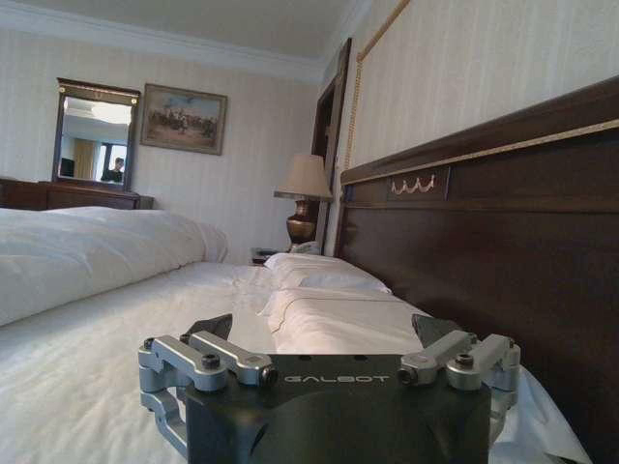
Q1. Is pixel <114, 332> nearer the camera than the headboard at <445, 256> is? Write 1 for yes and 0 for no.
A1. 1

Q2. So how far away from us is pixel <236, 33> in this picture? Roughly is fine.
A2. roughly 3.5m

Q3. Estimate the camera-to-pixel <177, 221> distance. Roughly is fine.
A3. roughly 1.8m

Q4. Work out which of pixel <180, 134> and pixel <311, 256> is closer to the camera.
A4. pixel <311, 256>

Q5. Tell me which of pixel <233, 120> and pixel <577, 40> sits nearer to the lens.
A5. pixel <577, 40>

